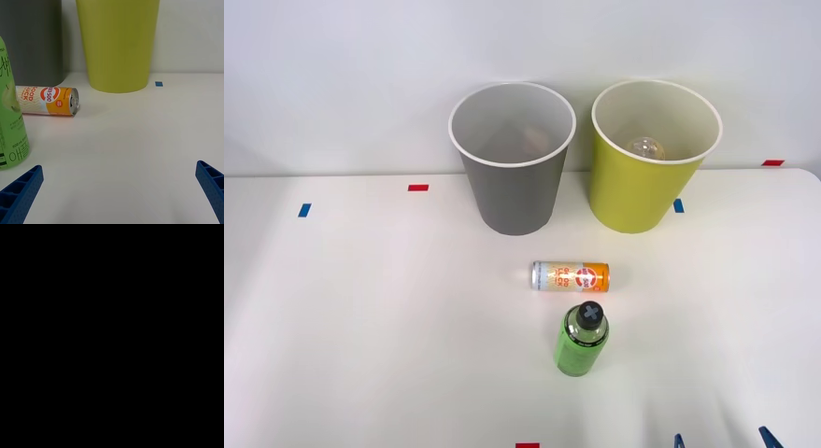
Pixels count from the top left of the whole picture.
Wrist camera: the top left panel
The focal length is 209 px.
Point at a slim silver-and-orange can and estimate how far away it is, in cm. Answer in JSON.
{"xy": [47, 101], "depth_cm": 37.4}
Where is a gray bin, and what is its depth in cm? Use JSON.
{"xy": [28, 37], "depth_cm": 45.7}
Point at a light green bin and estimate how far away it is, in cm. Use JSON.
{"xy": [118, 37], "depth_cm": 44.0}
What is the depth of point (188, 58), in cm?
63.8
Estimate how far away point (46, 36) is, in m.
0.480
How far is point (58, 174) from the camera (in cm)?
26.3
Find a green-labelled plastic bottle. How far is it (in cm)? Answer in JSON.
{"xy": [7, 113], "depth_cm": 24.4}
